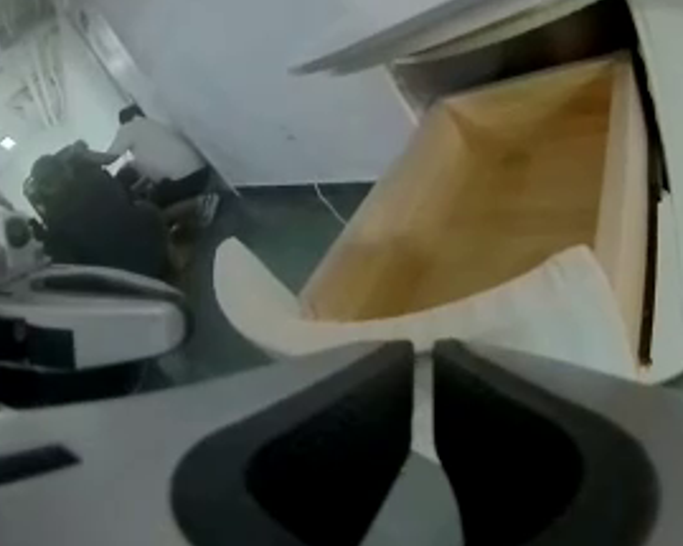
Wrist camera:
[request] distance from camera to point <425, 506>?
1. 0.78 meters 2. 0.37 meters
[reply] 1
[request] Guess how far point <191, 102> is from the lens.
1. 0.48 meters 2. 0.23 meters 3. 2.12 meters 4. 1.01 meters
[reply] 3
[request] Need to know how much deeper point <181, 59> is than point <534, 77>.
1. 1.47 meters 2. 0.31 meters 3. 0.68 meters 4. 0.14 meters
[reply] 1
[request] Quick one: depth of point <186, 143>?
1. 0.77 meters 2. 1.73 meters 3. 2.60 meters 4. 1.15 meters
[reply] 3
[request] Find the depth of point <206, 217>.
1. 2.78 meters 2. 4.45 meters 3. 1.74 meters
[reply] 1
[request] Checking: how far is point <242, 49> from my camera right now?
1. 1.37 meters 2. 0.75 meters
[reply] 1
